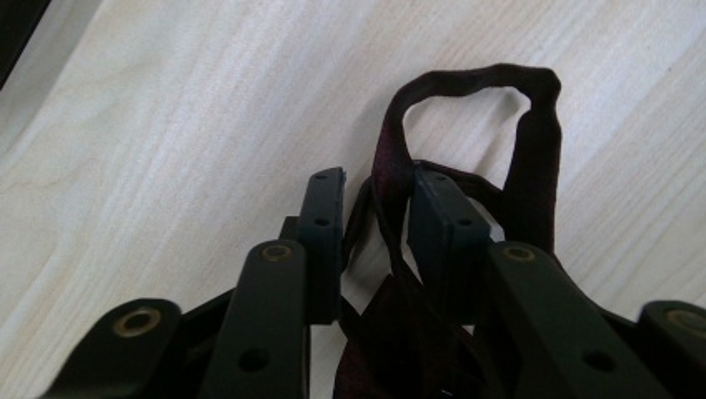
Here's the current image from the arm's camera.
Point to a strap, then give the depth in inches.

(x=467, y=92), 4.3 inches

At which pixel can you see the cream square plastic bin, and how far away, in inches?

Cream square plastic bin not visible

